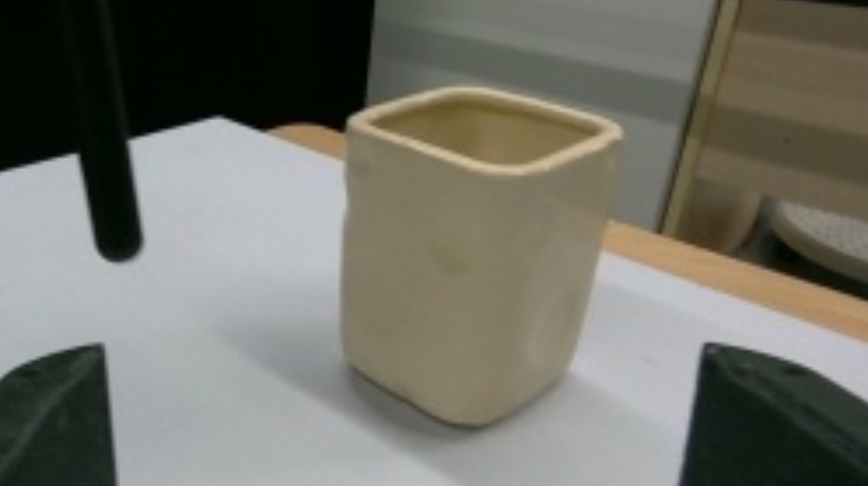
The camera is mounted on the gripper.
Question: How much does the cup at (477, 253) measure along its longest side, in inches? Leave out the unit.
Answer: 5.3

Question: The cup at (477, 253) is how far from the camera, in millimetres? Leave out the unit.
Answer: 245

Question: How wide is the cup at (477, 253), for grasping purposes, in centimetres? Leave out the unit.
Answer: 9.5

